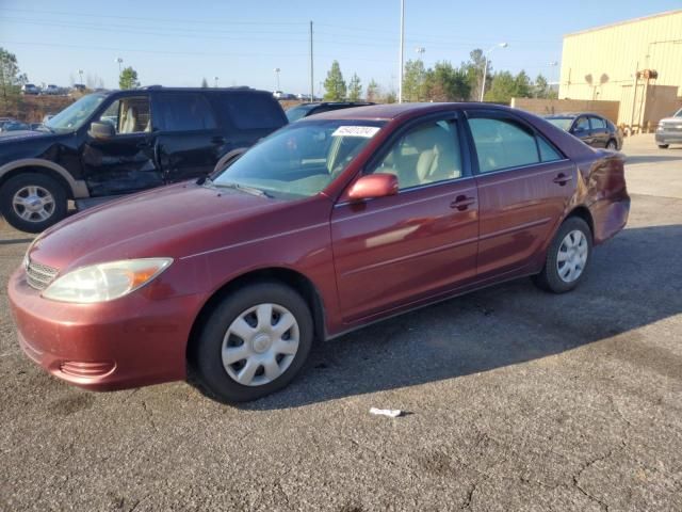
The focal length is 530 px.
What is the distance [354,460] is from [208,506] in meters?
0.68

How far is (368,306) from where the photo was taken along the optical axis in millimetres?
3354

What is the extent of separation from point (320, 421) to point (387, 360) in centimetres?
82

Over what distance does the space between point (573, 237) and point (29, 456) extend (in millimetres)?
4215

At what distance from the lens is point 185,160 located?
7.64 metres

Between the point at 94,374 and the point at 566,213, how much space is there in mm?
3715

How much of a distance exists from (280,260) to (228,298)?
0.35 metres

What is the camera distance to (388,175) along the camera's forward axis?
315 centimetres

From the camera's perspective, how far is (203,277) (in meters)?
2.71

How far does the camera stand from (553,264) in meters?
4.49

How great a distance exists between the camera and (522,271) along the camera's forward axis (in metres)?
4.30

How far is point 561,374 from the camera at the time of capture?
327 centimetres

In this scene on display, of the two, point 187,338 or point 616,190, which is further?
point 616,190

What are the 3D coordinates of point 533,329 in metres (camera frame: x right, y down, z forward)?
(1.43, 0.54, 3.94)

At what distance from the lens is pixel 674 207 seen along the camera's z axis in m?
8.73

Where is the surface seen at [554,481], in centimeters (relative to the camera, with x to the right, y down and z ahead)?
(94, 99, 233)

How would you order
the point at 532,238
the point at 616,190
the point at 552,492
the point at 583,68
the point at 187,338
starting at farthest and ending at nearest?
the point at 583,68, the point at 616,190, the point at 532,238, the point at 187,338, the point at 552,492

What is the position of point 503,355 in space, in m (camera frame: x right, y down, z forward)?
(1.08, 0.66, 3.54)

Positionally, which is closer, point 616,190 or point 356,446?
point 356,446

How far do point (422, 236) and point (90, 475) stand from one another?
229cm

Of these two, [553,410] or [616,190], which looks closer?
[553,410]

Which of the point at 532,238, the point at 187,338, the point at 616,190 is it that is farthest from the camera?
the point at 616,190

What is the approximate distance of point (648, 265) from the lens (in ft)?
18.2
